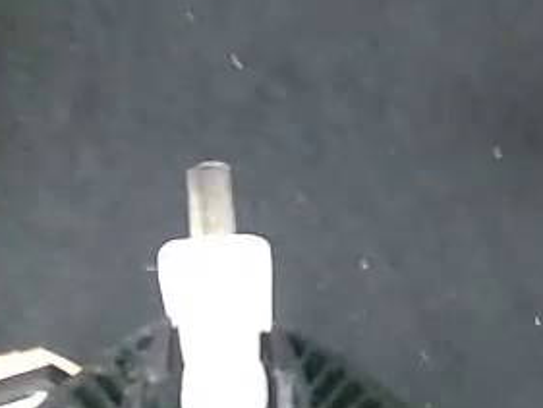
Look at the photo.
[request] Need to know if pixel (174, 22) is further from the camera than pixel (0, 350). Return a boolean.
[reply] false
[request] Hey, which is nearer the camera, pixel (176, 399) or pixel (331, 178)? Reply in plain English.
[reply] That's pixel (176, 399).
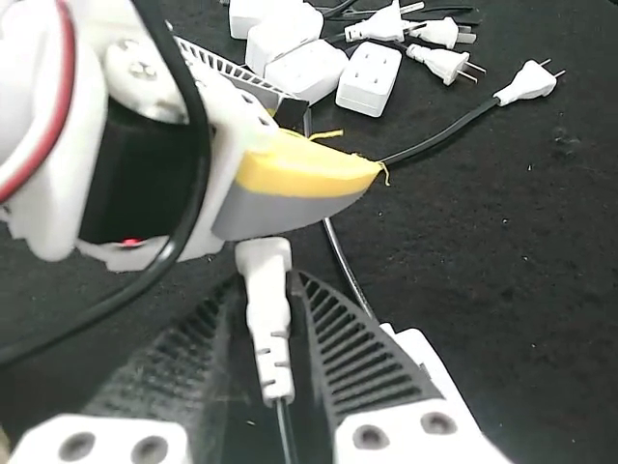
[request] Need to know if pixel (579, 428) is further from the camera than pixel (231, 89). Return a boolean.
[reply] true
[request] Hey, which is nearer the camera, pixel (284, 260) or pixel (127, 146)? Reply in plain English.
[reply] That's pixel (127, 146).
